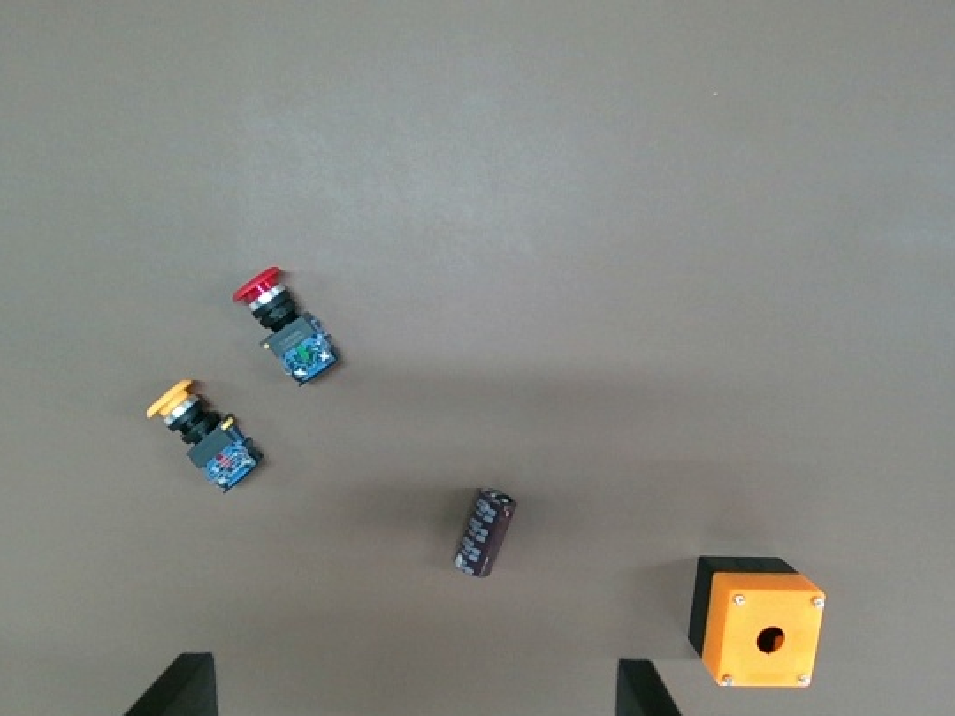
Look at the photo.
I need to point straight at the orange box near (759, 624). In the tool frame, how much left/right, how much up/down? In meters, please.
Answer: right by 0.227m, then down by 0.123m
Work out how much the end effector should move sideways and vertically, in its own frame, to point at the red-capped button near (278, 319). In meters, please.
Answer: left by 0.116m, then up by 0.098m
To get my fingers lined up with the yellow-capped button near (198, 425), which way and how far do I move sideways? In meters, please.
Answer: left by 0.176m
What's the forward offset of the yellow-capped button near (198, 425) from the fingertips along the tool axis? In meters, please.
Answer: 0.325m
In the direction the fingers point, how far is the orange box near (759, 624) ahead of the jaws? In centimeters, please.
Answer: 31.9cm
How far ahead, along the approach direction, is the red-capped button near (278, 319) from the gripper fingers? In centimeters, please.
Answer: 32.1cm
